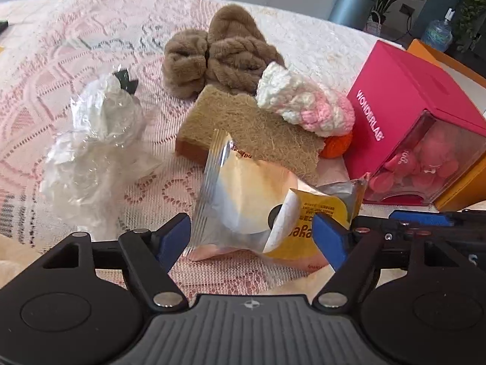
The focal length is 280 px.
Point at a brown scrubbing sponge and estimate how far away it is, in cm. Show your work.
Position in the image: (259, 133)
Edge pixels: (185, 119), (318, 154)
Size in pixels = sqrt((318 - 185)**2 + (154 - 119)**2) = 138 px
Physical size ~ 11.2 cm
Distance from the camera = focal length * physical size / size in pixels = 280 * 11.2 / 138 = 22.7 cm
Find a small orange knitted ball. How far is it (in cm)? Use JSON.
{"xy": [336, 145], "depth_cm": 25.7}
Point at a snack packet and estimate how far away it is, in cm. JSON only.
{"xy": [253, 204], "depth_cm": 16.2}
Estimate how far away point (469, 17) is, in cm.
180.9
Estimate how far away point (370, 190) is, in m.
0.246
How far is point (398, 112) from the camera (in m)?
0.207
